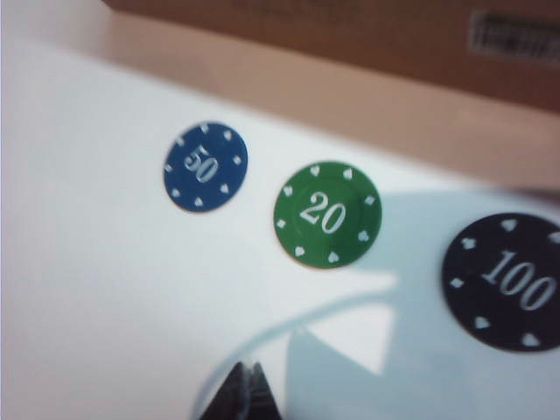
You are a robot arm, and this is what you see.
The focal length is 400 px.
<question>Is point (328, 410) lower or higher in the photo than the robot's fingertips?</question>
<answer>lower</answer>
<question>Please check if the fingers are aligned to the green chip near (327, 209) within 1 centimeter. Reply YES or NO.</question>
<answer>NO</answer>
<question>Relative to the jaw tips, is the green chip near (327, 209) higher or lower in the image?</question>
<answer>higher</answer>
